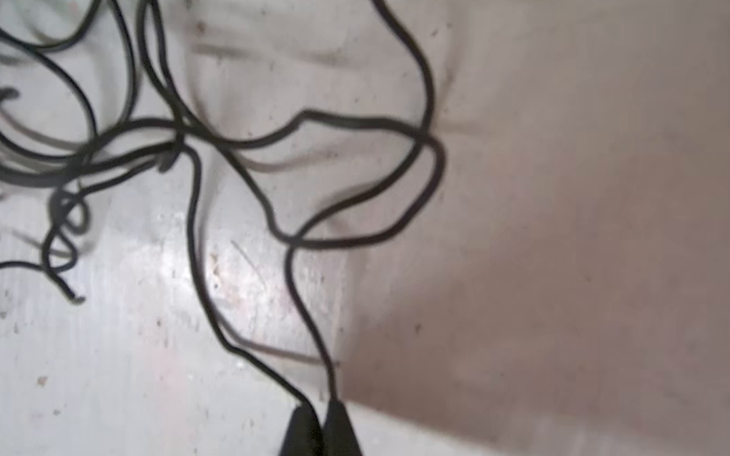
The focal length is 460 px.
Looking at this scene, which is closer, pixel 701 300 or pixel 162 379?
pixel 701 300

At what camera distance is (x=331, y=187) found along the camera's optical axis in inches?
3.83

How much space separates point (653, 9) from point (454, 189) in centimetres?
4.4

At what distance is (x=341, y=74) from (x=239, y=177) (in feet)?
0.103

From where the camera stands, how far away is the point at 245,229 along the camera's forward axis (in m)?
0.103

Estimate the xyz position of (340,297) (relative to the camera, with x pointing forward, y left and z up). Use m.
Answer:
(0.106, 0.006, -0.014)

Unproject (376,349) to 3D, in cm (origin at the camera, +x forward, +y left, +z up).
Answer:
(10.9, -0.2, -2.5)

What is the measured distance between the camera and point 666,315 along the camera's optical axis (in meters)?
0.098

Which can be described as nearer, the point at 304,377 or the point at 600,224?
the point at 600,224

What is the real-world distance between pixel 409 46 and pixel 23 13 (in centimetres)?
8.8

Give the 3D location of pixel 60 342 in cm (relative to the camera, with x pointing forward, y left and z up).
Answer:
(12.0, 8.4, -2.9)

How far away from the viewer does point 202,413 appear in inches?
4.77

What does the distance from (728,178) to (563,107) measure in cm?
3.0

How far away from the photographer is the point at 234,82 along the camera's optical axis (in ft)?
0.302

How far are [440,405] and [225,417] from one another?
0.054 meters

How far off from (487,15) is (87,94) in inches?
3.48

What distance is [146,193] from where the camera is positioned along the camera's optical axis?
10.3 cm

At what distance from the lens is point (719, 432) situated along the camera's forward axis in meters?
0.104

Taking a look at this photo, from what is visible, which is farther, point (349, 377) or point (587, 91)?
point (349, 377)

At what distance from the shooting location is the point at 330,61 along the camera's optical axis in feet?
0.290

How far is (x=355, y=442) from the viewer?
3.43 inches
